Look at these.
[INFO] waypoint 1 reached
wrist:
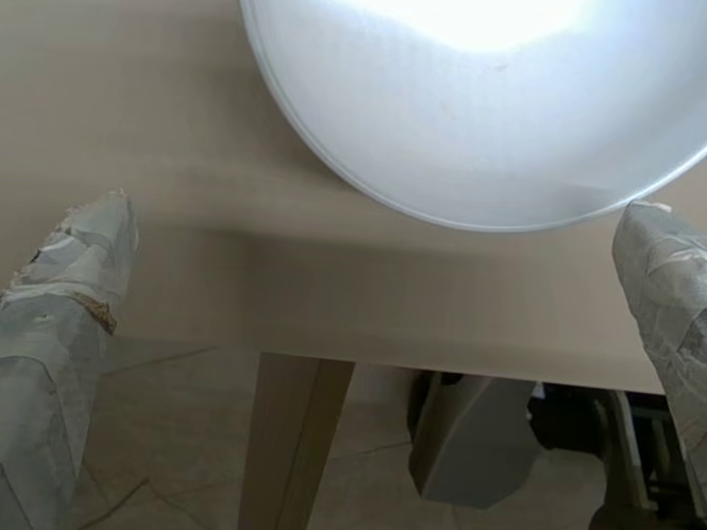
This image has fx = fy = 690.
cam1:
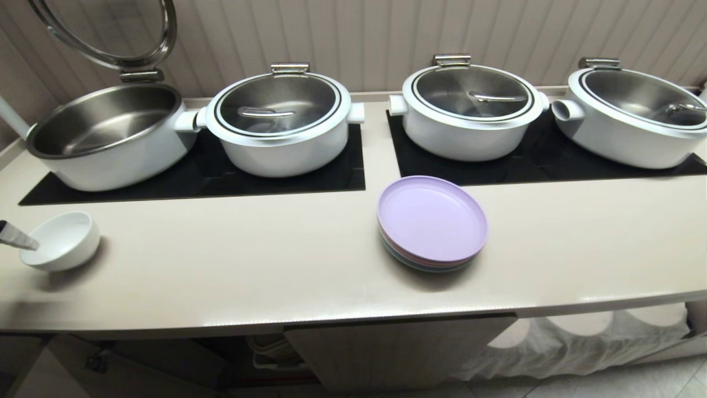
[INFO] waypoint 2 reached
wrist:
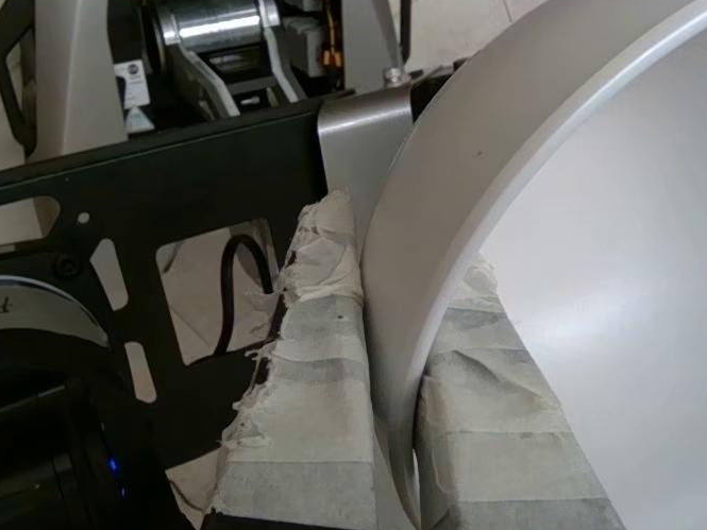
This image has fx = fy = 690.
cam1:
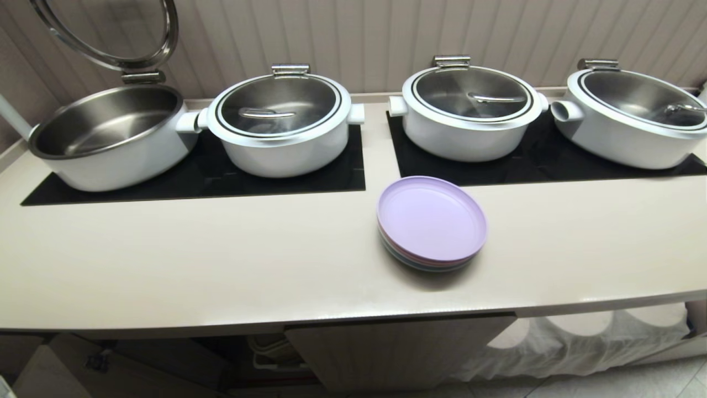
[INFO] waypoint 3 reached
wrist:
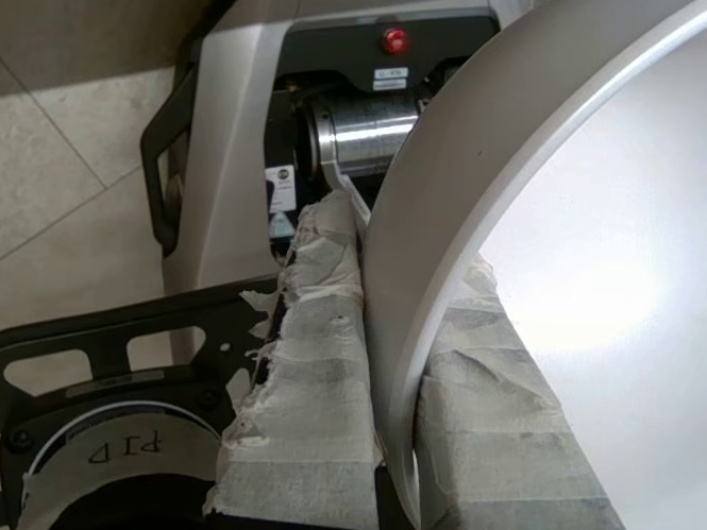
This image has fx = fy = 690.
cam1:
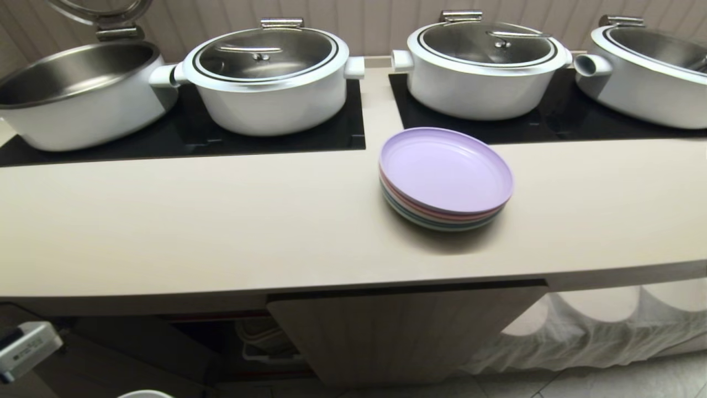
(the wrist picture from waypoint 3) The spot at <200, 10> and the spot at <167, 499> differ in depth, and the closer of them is the spot at <167, 499>.
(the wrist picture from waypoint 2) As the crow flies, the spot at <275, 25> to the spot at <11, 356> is 83.5 centimeters.
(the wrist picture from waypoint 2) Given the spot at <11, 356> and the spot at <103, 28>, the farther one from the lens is the spot at <103, 28>.
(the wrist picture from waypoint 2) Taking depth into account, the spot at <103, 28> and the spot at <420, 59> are 66.7 centimeters apart.
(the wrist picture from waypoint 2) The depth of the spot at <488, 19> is 135.6 centimeters.
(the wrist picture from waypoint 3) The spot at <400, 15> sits 77.4 centimeters from the camera.
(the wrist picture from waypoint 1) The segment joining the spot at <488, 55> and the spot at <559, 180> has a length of 4.8 centimeters.
